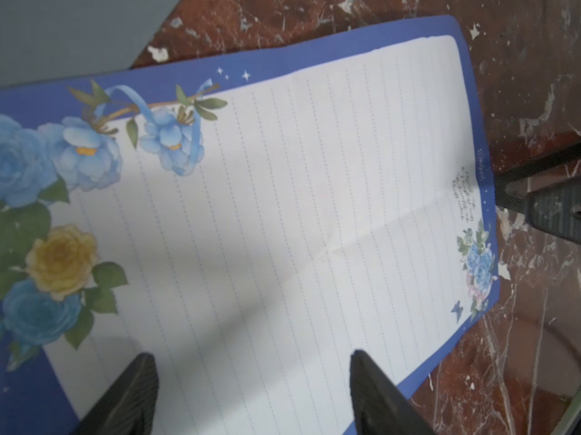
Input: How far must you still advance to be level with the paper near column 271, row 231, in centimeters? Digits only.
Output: 4.1
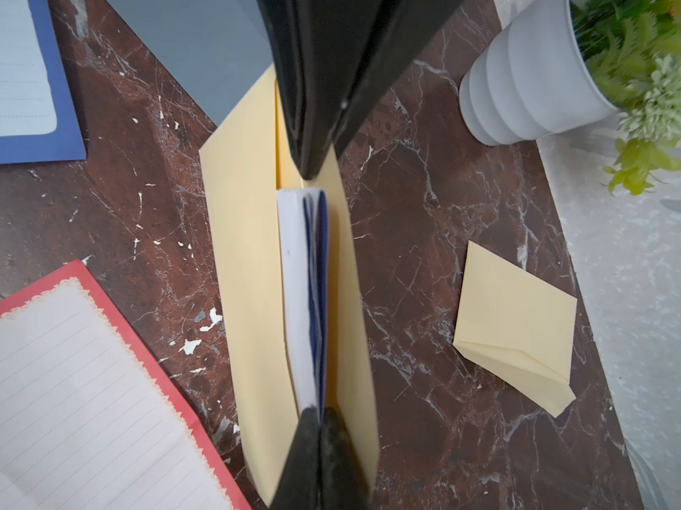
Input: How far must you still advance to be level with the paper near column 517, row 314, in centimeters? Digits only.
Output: 22.0
